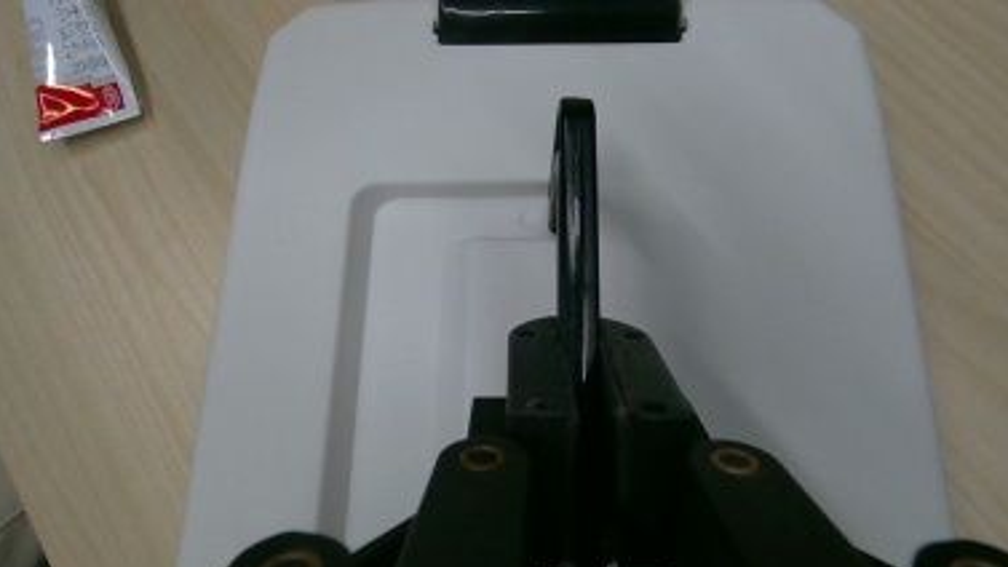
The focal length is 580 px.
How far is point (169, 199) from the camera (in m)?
0.20
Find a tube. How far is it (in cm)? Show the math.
Location: (76, 68)
Edges: (34, 71), (124, 61)
Span in the image = sqrt((124 - 34)**2 + (71 - 61)**2) = 91 px
Real span ~ 3.0 cm
Depth = focal length * real span / span in the image = 580 * 3.0 / 91 = 19.1 cm
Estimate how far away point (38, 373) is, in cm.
18.6
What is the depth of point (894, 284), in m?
0.14
